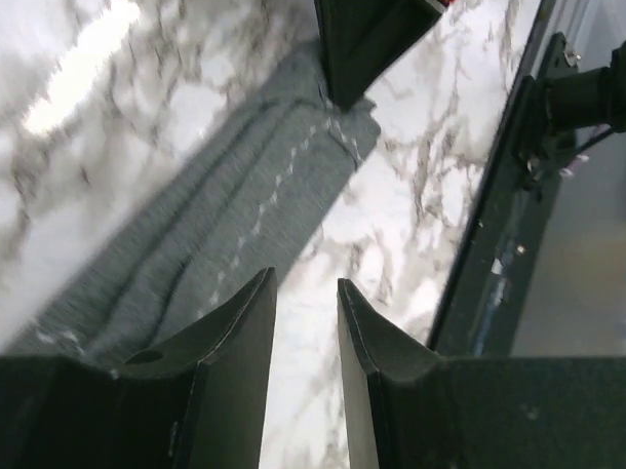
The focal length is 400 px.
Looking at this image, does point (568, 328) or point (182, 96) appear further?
point (568, 328)

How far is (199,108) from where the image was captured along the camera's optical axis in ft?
0.741

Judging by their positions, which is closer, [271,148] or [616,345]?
[271,148]

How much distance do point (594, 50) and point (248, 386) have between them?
69.4 cm

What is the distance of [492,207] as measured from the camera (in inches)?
16.29

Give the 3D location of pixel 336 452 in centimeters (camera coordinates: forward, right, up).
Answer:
(28.9, 1.7, -15.8)

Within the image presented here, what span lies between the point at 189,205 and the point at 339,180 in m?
0.100

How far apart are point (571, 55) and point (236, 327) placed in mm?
591

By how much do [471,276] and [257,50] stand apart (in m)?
0.285

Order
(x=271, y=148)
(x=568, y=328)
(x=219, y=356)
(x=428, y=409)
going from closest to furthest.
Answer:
(x=428, y=409)
(x=219, y=356)
(x=271, y=148)
(x=568, y=328)

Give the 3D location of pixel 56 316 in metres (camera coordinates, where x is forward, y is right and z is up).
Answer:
(0.179, -0.114, -0.036)

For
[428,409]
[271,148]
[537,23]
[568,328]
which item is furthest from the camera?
[568,328]

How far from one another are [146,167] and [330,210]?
0.125 m

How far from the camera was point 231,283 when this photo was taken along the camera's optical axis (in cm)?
21.5

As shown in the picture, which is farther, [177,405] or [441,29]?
[441,29]

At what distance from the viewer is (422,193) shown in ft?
1.126

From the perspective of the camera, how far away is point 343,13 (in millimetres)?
215

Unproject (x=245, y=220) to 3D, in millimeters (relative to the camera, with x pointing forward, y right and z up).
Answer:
(221, -37, 8)

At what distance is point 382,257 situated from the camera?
315mm

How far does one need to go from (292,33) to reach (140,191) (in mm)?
144

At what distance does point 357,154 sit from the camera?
0.267 meters

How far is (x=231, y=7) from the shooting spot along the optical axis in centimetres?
23.6

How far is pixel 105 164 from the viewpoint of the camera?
0.198 meters
